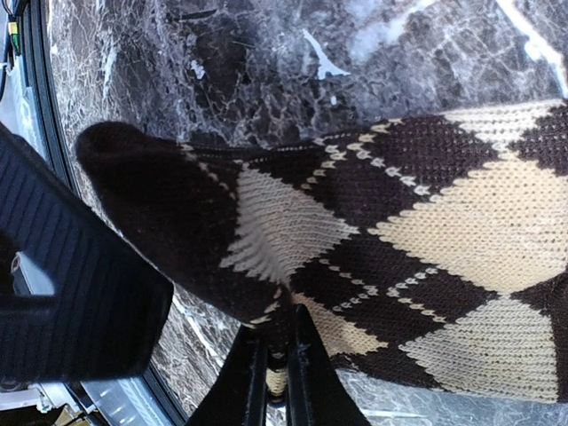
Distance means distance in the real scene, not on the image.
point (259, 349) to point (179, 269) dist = 0.025 metres
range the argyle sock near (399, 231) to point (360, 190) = 0.012 metres
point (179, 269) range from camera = 0.057 metres
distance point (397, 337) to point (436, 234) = 0.031 metres
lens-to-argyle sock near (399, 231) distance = 0.062 metres
